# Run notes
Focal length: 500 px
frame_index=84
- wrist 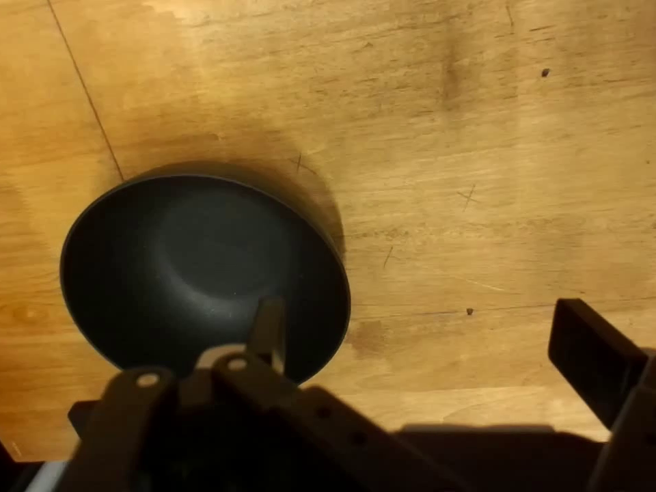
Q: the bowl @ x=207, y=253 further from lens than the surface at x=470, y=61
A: Yep
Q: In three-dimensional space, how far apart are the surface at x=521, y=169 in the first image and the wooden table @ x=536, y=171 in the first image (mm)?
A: Roughly 9 mm in a straight line.
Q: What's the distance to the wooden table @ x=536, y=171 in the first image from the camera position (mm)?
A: The wooden table @ x=536, y=171 in the first image sits about 306 mm away.
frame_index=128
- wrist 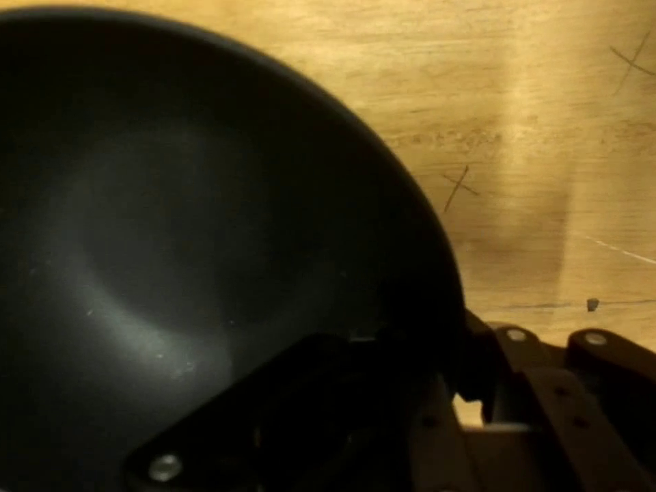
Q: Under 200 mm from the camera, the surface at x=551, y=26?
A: Yep
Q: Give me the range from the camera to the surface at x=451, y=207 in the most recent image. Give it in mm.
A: 180 mm, roughly.
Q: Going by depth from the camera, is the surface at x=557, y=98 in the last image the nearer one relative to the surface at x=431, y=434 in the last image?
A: Nope
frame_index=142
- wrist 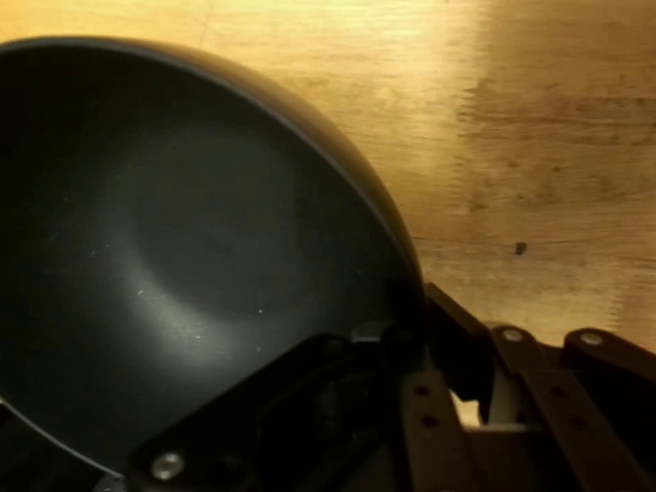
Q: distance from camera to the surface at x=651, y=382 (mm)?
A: It's roughly 106 mm from the lens.
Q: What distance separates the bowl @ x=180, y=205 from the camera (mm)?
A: It's 184 mm away.
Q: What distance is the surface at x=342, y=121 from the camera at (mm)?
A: Depth: 229 mm.
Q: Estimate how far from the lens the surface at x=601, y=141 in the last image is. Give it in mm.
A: About 212 mm from the camera.
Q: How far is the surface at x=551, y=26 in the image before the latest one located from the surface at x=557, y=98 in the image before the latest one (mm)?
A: They're about 22 mm apart.
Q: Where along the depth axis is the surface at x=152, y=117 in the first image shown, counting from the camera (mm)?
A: Roughly 303 mm.
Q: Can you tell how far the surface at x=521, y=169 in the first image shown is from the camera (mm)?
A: The surface at x=521, y=169 in the first image shown sits about 306 mm away.
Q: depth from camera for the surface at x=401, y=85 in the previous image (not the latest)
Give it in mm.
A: Depth: 163 mm.
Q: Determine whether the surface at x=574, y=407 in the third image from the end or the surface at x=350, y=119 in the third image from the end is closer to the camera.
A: Pretty sure it's the surface at x=350, y=119 in the third image from the end.
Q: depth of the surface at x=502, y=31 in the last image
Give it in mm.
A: About 204 mm.
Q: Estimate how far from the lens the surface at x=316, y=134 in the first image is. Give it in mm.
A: 302 mm, roughly.
